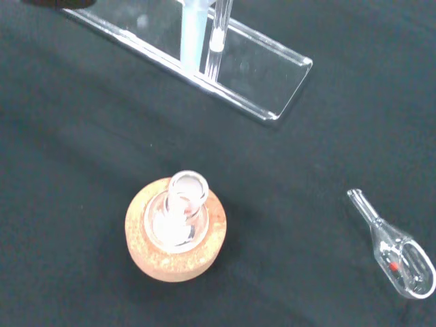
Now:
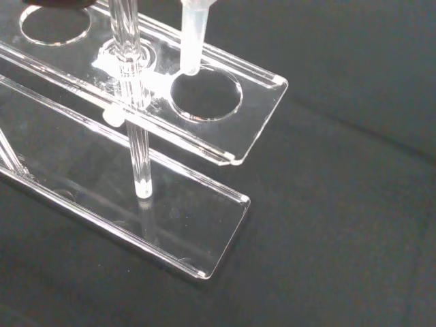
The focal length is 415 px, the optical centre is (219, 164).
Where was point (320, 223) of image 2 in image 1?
[375, 88]
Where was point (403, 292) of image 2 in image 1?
out of view
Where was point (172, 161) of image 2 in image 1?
[242, 26]
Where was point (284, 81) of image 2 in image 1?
out of view
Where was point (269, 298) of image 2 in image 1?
[329, 140]
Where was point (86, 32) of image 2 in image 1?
out of view
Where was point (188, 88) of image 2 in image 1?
out of view
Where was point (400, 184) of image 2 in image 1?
out of view
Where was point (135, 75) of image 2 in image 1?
out of view
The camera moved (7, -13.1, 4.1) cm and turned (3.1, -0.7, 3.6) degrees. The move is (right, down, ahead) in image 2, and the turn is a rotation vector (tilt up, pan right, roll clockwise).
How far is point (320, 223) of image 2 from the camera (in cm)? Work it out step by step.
Same point in image 1: (375, 88)
Lens distortion: small
With the camera's turn undone = (375, 88) rotated by (-3.1, 0.7, -3.6) degrees = (375, 101)
Disparity in y = 101 − 223 = -122 px
Pixels from centre = 101 − 164 = -63 px
Depth = (focal length × move down − pixels from centre × move ahead) / disparity = (415 × (-13.1) − (-63) × 4.1) / (-122) = (-5436.5 − (-258.3)) / (-122) = -5178.2 / (-122) = 42.4 cm
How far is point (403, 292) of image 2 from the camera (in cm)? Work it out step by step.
Same point in image 1: out of view, so can't triangulate
Depth ≈ 39.9 cm
